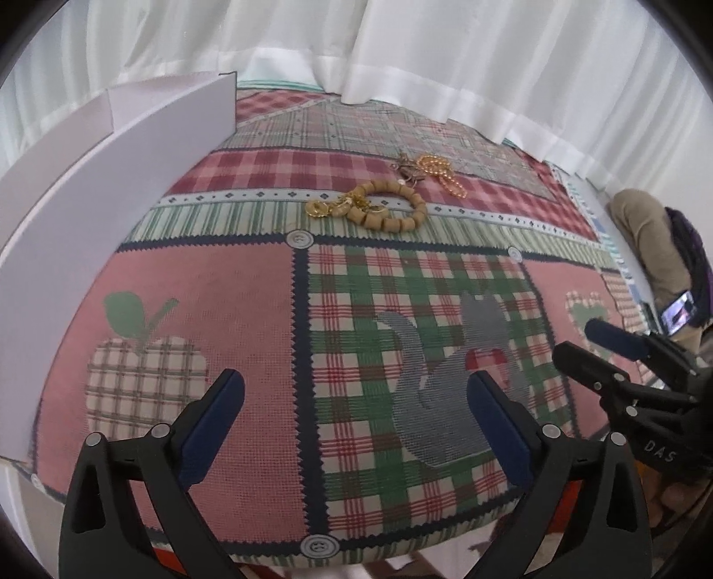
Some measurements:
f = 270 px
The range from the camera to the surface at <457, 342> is 21.1 cm.
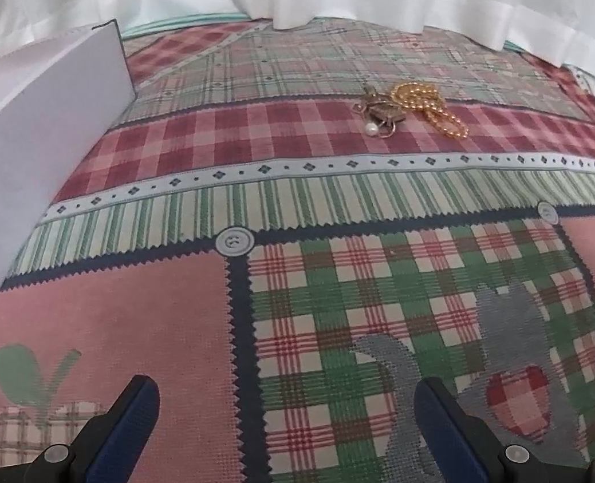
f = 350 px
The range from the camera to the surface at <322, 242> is 21.7 cm.
